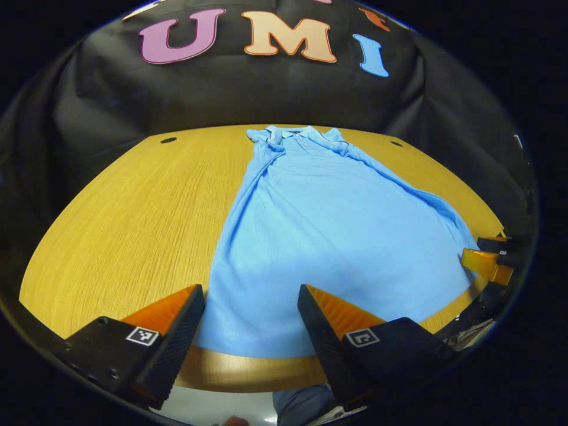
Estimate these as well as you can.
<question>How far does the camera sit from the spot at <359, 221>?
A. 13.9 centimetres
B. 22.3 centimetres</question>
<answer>B.</answer>
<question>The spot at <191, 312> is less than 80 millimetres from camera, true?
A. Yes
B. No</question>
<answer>B.</answer>
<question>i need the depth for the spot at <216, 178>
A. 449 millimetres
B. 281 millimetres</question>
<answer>B.</answer>
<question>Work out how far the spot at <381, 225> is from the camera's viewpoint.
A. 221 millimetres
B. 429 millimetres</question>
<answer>A.</answer>
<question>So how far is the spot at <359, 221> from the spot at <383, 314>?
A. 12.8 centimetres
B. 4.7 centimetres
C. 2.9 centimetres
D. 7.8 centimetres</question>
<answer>A.</answer>
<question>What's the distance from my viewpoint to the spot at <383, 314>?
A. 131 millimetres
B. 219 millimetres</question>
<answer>A.</answer>
